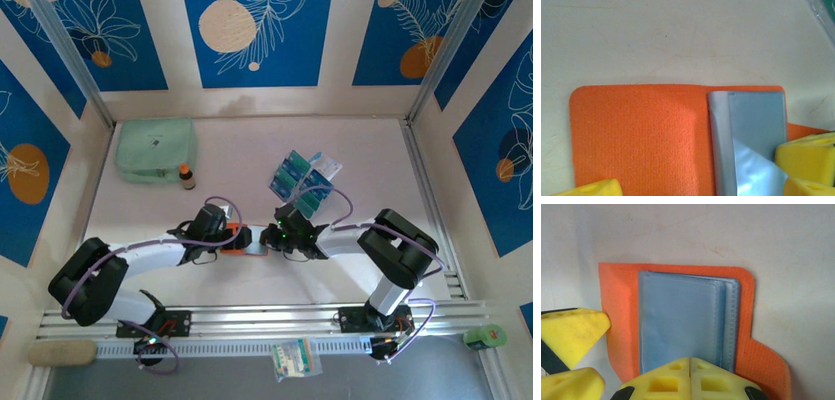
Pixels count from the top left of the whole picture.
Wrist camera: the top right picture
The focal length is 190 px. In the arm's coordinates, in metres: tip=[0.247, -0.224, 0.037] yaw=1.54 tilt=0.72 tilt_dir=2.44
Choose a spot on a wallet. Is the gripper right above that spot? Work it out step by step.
Wallet: pixel (638, 147)
Going straight down, the gripper lands at: (683, 180)
Offset right in the picture ≈ -0.026 m
Offset up in the picture ≈ 0.020 m
Picture right, in the arm's axes = (cos(yaw), sin(yaw)) = (cos(1.54), sin(1.54)) = (0.031, 1.000)
Picture up, in the arm's axes = (-sin(yaw), cos(yaw)) = (-1.000, 0.031)
Move = offset right · picture right + offset up · picture up = -0.026 · (0.031, 1.000) + 0.020 · (-1.000, 0.031) = (-0.021, -0.025) m
New position = tip + move = (0.247, -0.224) + (-0.021, -0.025) = (0.226, -0.249) m
Distance to move = √((-0.021)² + (-0.025)²) = 0.033 m
Lined up (within 0.02 m)? 0.033 ≥ 0.02, so no
